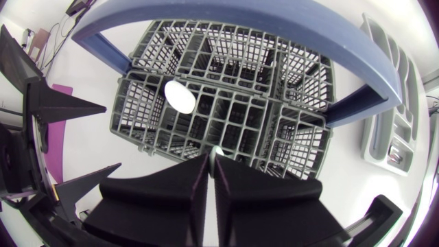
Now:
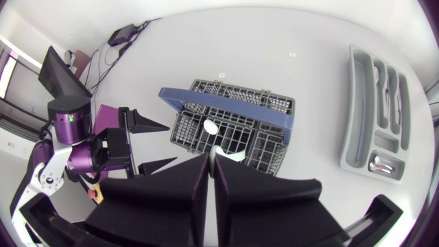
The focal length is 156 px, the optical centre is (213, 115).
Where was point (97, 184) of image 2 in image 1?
[52, 186]
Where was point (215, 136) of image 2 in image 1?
[192, 117]
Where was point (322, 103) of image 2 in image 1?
[337, 71]
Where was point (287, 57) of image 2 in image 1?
hidden
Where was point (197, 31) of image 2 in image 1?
out of view
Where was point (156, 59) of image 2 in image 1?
hidden
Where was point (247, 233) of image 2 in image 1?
on the gripper
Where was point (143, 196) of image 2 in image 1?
on the gripper
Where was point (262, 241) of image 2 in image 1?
on the gripper
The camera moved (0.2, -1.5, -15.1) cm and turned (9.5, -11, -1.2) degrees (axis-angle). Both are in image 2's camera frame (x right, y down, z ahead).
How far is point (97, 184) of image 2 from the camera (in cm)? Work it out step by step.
Match in image 1: (52, 186)
Lens distortion: too large to triangulate
Estimated depth ≈ 43.7 cm
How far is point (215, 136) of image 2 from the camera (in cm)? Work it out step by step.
Match in image 1: (192, 117)
Lens distortion: small
With the camera's turn undone = (192, 117) rotated by (-9.5, 11, 1.2) degrees = (222, 143)
Parallax in x = 222 - 215 = 7 px, too small to triangulate
Estimated depth ≈ 28.5 cm
